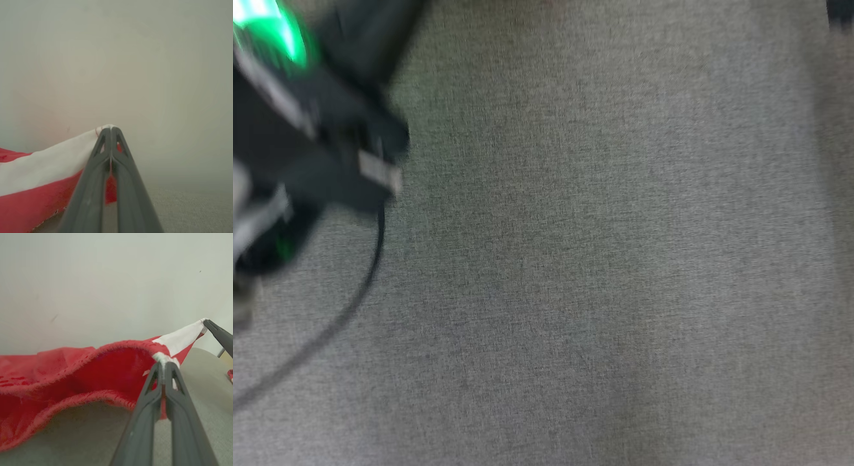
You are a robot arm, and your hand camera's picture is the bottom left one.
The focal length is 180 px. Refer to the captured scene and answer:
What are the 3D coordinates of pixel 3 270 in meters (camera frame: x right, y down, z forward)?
(-0.142, -0.101, 0.268)

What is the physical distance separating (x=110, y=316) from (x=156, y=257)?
16.1 centimetres

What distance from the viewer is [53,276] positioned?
0.30 metres

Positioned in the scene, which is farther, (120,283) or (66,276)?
(120,283)

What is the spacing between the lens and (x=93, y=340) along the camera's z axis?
1.362 feet

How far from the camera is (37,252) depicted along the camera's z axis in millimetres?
276

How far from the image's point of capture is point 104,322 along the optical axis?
40.6 centimetres

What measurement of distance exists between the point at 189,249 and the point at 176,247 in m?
0.05

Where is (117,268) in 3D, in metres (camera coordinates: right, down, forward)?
(0.005, -0.152, 0.353)

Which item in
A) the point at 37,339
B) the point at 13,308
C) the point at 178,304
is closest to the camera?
the point at 13,308

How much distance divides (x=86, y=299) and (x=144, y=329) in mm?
196

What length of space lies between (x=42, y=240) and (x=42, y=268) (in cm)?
3.6

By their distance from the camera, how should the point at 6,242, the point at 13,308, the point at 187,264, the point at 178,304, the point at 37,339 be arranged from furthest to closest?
the point at 178,304, the point at 187,264, the point at 37,339, the point at 13,308, the point at 6,242

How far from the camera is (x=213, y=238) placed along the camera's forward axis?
44.6 cm

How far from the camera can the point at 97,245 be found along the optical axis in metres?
0.31

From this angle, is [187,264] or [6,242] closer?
[6,242]

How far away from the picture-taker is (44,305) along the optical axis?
32.0 cm

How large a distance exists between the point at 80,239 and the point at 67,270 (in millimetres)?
49

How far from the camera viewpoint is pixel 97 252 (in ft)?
1.04

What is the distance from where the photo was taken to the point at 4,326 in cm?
30.6

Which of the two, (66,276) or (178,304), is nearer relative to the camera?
(66,276)

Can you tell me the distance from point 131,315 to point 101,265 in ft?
0.45

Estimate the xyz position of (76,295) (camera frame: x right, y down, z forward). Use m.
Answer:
(-0.066, -0.093, 0.339)
